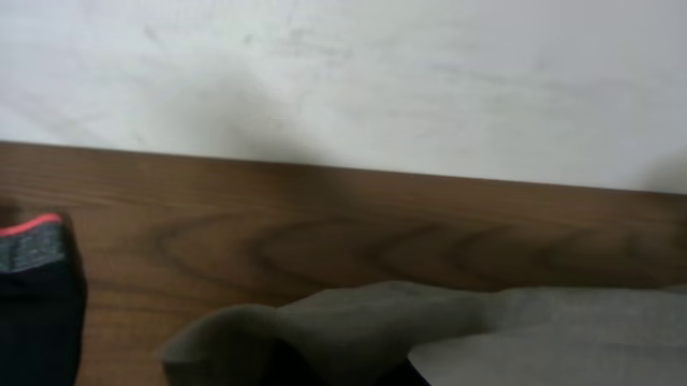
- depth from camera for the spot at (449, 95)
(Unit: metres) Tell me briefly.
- 0.307 metres or so.
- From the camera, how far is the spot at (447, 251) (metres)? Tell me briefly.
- Looks like 0.363 metres.
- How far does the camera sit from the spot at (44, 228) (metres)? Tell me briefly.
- The depth is 0.271 metres.
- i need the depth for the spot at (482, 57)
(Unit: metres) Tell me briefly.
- Close to 0.274 metres.
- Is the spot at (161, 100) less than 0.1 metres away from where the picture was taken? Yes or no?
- No.
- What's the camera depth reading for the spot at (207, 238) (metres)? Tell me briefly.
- It's about 0.313 metres away.
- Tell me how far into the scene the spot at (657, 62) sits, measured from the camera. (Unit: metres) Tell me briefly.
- Around 0.288 metres.
